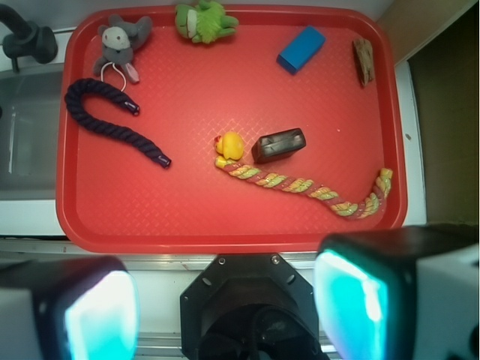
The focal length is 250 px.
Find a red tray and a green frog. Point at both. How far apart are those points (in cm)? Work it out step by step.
Red tray: at (188, 217), depth ~ 29.4 cm
Green frog: at (203, 19), depth ~ 28.5 cm
Difference in the image plane ~ 23.6 cm
Depth difference = 29.4 - 28.5 = 0.9 cm
Straight-line distance = sqrt(difference in the image plane**2 + depth difference**2) = sqrt(23.6**2 + 0.9**2) = 23.6 cm
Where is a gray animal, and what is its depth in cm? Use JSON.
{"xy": [117, 45], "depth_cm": 27.7}
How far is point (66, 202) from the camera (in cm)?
28.1
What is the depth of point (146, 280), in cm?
29.3
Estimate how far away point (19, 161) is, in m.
0.30
